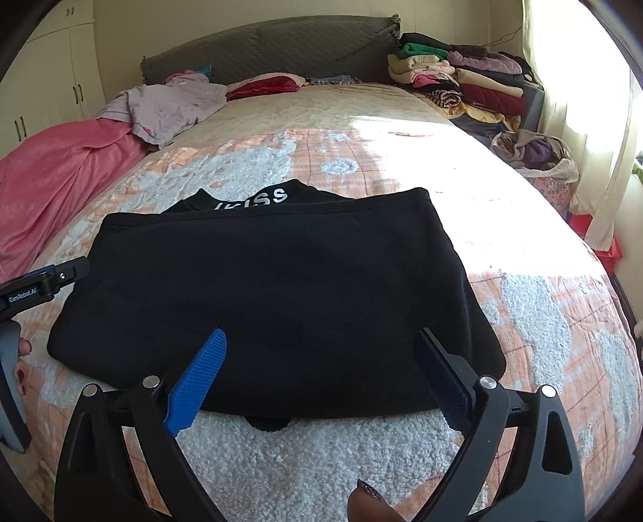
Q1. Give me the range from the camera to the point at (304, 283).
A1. 18.7 cm

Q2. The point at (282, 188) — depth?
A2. 29.3 cm

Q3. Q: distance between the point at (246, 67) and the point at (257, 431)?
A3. 210.9 cm

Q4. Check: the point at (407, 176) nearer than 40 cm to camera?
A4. yes

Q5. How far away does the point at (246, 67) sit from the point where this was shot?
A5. 138.4 cm

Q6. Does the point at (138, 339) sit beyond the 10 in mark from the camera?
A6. no

